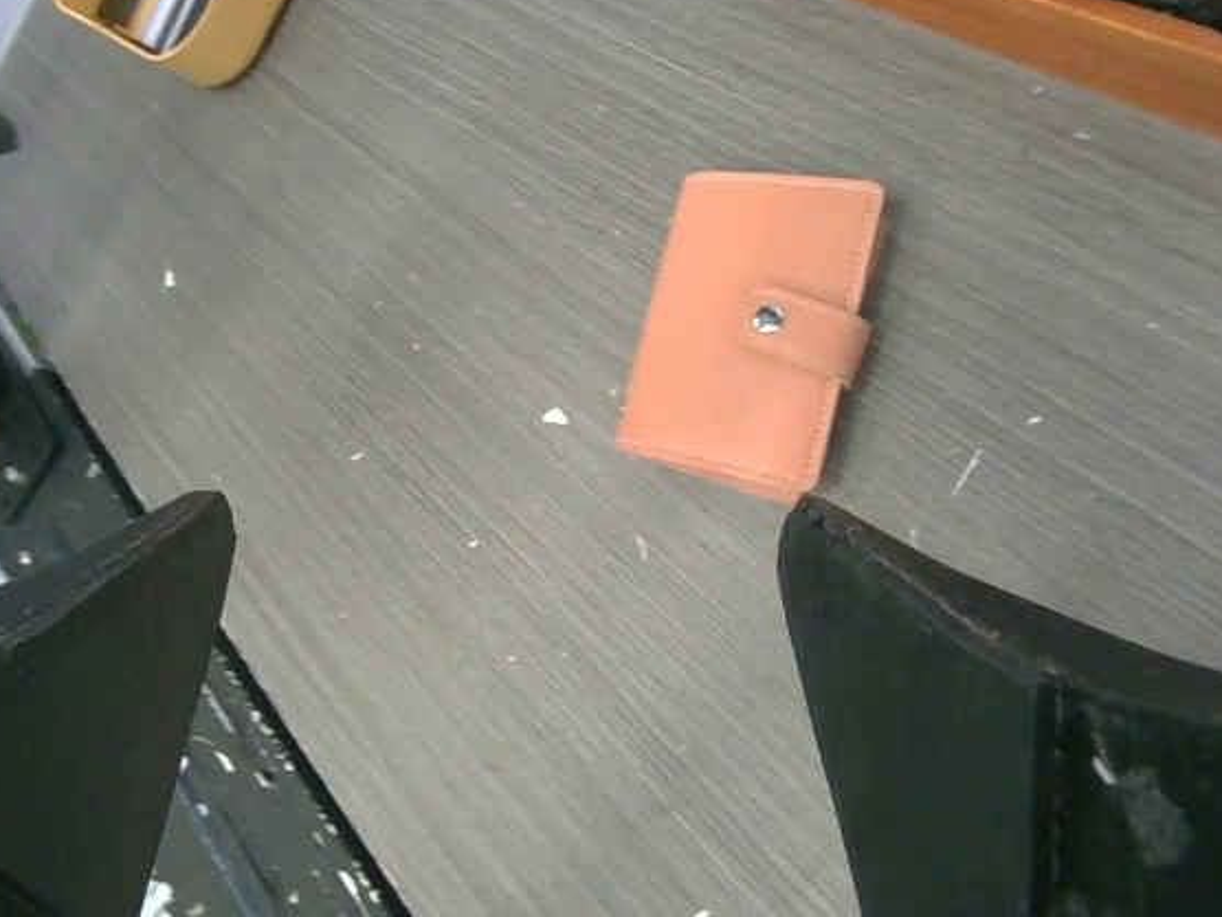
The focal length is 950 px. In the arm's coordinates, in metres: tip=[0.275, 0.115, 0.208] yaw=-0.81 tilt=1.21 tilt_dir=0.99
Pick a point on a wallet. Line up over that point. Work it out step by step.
Wallet: at (732, 350)
Going straight down, the gripper lands at: (820, 592)
Offset right in the image ≈ -0.017 m
Offset up in the image ≈ 0.081 m
Image right, in the arm's axes = (cos(yaw), sin(yaw)) = (cos(-0.81), sin(-0.81)) = (0.689, -0.724)
Image up, in the arm's axes = (-sin(yaw), cos(yaw)) = (0.724, 0.689)
Move = offset right × image right + offset up × image up = -0.017 × (0.689, -0.724) + 0.081 × (0.724, 0.689) = (0.047, 0.068) m
New position = tip + move = (0.275, 0.115) + (0.047, 0.068) = (0.322, 0.183) m
Length of the move = √(0.047² + 0.068²) = 0.083 m
Lined up before moving (within 0.02 m)? 0.083 ≥ 0.02, so no
